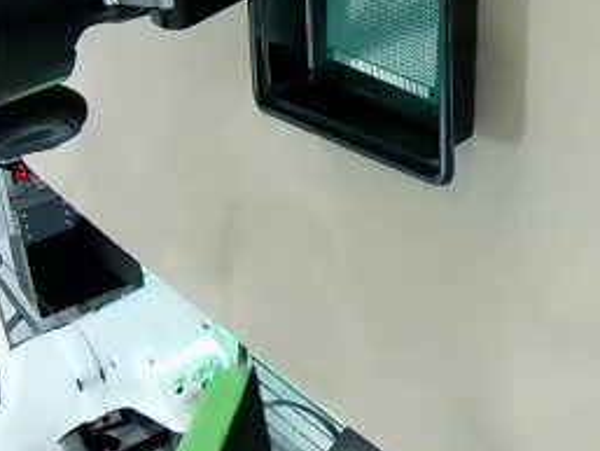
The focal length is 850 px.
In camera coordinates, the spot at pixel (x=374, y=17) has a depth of 378mm.
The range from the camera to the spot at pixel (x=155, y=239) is 689mm.
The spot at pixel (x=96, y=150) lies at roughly 737mm from the camera.
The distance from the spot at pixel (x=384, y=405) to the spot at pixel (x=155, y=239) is 280mm.
